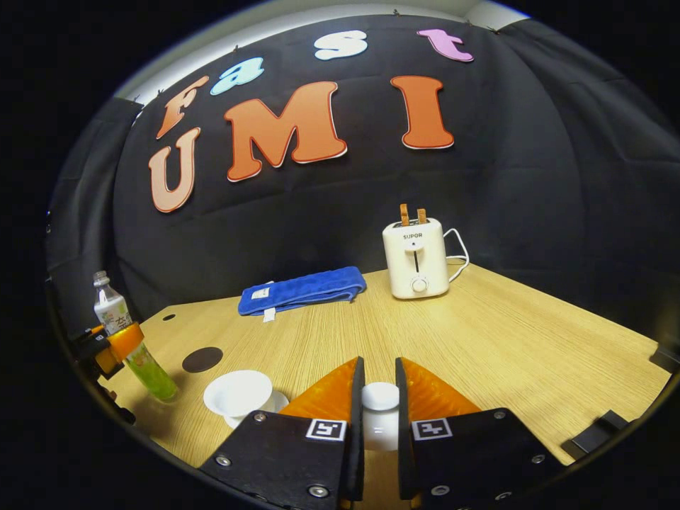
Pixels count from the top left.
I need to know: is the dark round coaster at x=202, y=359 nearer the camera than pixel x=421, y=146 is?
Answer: yes
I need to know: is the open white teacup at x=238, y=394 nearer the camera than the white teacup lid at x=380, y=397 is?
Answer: no
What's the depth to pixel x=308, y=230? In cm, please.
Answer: 66.4
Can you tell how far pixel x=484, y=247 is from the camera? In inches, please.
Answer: 24.9
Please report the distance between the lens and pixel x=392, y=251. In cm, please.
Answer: 43.3
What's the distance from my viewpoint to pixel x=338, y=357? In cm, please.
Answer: 28.7
